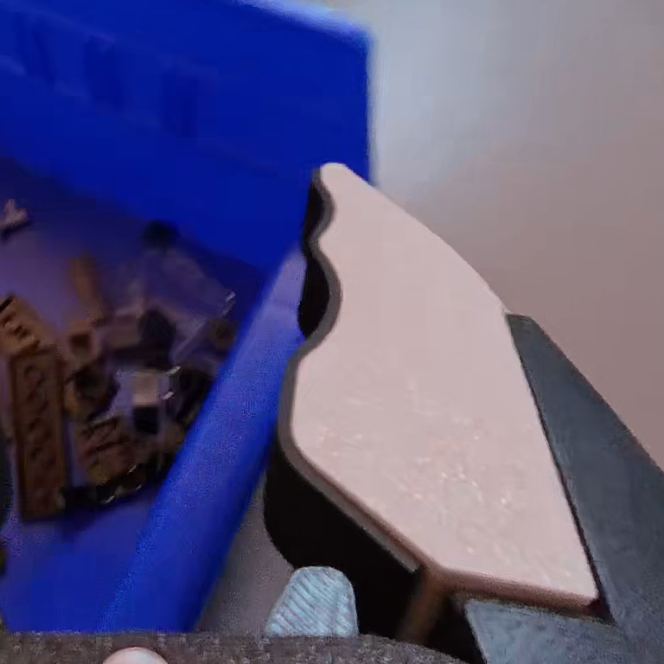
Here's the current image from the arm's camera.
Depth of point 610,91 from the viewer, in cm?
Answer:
27.9cm.
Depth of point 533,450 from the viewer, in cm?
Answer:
8.3cm.
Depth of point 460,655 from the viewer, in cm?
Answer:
6.9cm.
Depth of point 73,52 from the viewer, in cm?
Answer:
17.1cm.
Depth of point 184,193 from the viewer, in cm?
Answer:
21.0cm.
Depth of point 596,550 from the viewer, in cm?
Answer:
7.6cm.
